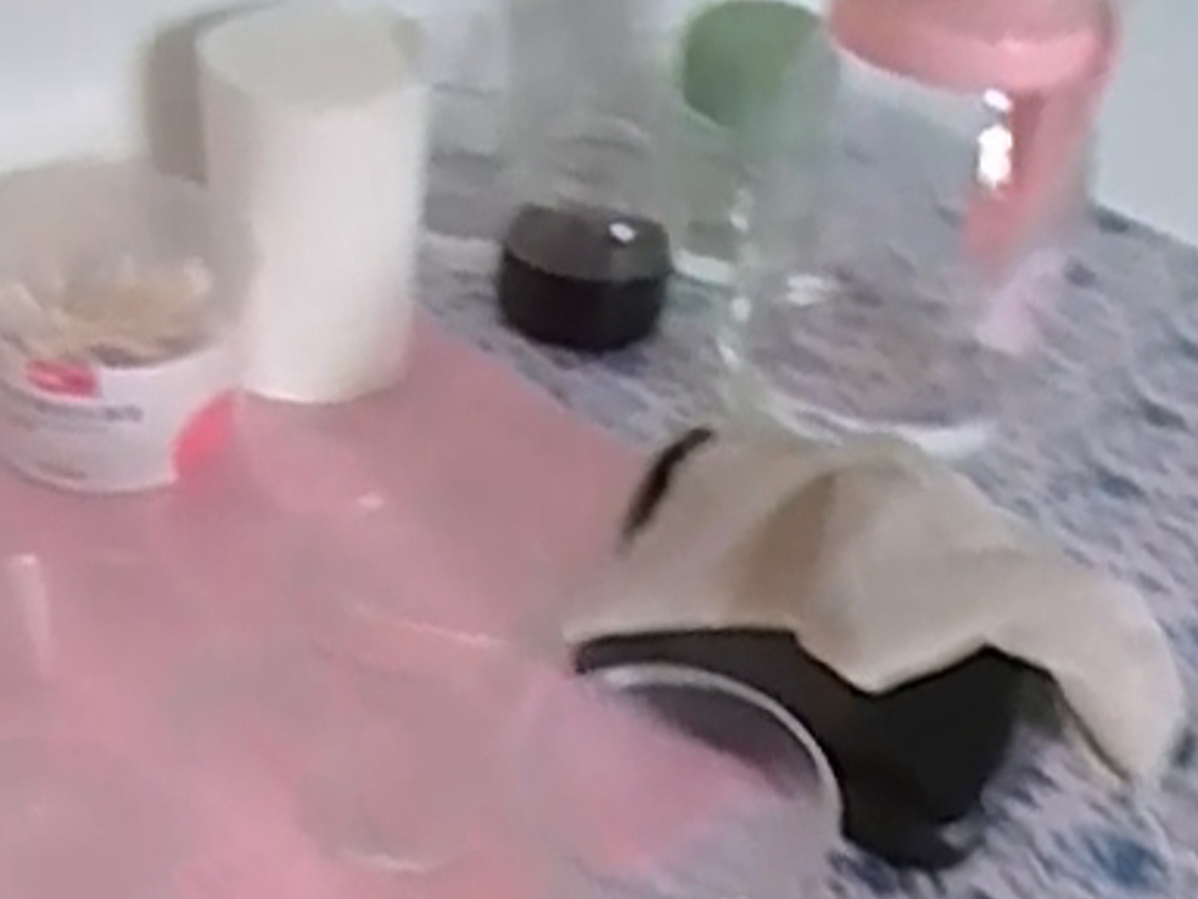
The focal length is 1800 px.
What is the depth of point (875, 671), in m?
0.495
